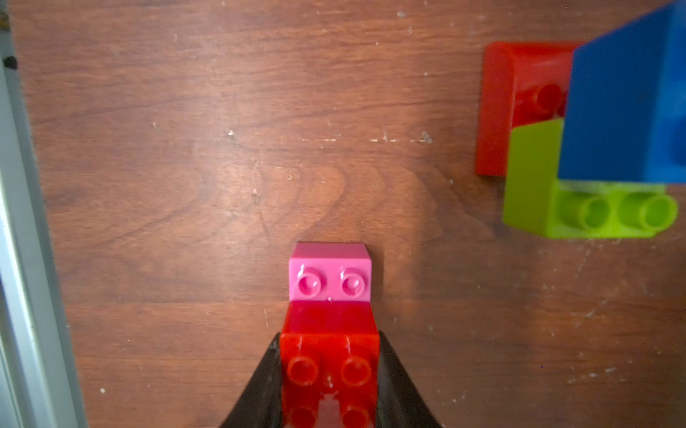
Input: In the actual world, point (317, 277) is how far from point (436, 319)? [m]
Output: About 0.067 metres, straight-line.
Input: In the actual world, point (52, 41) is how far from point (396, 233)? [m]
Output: About 0.159 metres, straight-line.
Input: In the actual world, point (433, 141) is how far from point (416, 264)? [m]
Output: About 0.051 metres, straight-line.
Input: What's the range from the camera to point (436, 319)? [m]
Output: It's 0.116 metres away.
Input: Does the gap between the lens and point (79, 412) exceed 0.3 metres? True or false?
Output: False
